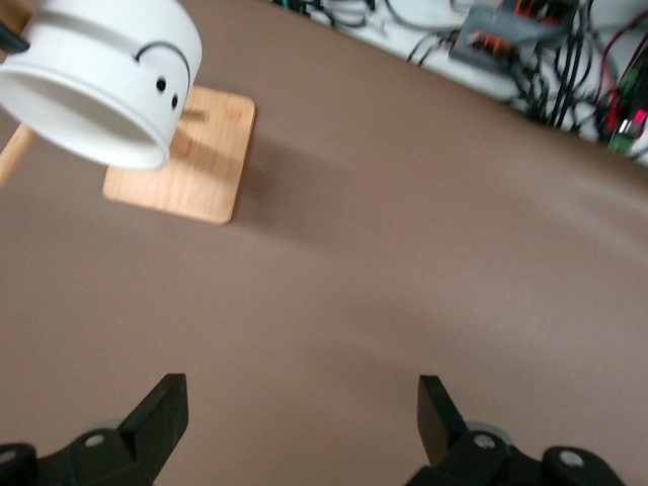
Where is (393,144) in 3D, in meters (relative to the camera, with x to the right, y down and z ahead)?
(0.086, -0.135, 0.514)

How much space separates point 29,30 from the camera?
20.1 centimetres

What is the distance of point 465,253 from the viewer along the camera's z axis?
20.17 inches

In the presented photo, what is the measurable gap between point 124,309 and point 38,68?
0.360 m

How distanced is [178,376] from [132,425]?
2.9 centimetres

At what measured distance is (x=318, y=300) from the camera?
50.3cm

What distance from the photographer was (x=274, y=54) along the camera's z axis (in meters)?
0.512

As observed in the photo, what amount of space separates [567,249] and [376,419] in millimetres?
338

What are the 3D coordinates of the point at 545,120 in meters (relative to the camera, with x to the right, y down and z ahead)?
(0.289, -0.168, 0.517)

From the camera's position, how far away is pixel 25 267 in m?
0.489

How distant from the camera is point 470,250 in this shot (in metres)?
0.513

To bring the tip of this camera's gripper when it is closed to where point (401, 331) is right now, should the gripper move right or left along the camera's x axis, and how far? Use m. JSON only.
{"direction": "right", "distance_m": 0.106}

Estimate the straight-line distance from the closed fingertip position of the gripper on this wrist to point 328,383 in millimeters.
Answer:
355

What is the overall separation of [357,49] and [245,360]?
43.2 centimetres

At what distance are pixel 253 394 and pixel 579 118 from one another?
0.562m

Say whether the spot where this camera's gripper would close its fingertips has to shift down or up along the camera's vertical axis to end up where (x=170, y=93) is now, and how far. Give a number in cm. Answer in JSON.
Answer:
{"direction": "up", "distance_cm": 15.4}

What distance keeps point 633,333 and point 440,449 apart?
55.1 cm

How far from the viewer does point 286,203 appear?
1.657 ft

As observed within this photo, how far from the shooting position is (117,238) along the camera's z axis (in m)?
0.495

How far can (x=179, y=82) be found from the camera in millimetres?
240

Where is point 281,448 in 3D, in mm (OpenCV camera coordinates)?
(-58, 255, 496)

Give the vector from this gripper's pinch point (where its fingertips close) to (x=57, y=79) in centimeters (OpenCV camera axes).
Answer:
(-12.5, -14.6, 3.1)
